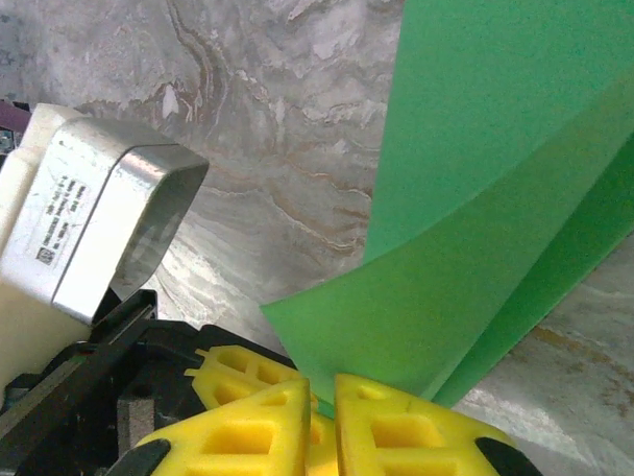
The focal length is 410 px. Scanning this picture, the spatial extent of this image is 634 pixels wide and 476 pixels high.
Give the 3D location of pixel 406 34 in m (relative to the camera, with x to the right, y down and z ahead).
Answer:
(0.024, -0.055, 0.109)

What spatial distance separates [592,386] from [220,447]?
7.7 centimetres

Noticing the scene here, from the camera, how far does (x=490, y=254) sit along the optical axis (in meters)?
0.067

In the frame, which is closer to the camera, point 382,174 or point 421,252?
point 421,252

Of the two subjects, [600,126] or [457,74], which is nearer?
[600,126]

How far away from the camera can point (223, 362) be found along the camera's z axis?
0.132 metres

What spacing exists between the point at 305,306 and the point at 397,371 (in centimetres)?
2.6

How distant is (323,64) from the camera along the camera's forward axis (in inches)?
5.45

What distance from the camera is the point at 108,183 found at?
0.082 meters

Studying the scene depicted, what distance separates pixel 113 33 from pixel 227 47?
169mm

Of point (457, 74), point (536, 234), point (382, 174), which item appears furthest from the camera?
point (382, 174)

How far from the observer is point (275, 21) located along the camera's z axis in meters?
0.156

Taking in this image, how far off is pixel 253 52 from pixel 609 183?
140 millimetres

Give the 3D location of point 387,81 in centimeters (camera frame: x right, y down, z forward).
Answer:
(2.1, -4.6, 11.9)

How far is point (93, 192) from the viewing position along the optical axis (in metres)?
0.083

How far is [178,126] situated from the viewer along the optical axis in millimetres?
225

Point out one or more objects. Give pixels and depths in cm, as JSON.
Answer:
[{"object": "metal housing", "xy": [140, 188], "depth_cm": 8.2}, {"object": "printed label", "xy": [63, 225], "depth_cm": 8.4}]

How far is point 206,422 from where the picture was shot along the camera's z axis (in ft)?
0.232
